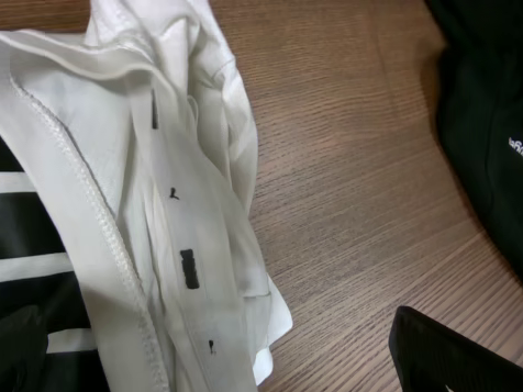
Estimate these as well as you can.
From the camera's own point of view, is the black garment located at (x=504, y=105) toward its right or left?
right
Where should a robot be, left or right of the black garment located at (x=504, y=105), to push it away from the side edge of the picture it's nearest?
right
